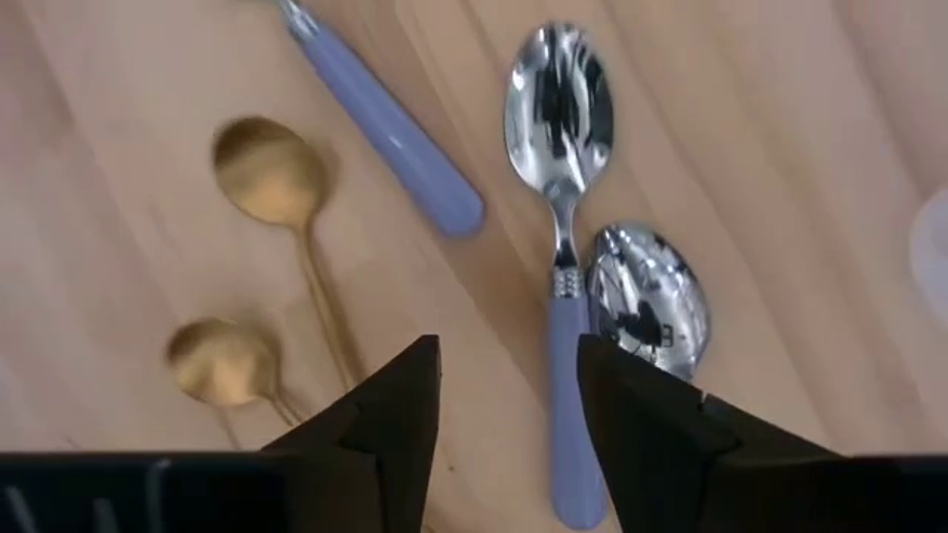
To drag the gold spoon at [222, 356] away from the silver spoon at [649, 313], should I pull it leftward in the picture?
Yes.
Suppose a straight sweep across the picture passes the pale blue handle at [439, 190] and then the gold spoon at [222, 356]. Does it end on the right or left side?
Left.
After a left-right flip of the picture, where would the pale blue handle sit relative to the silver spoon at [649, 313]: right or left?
Right.
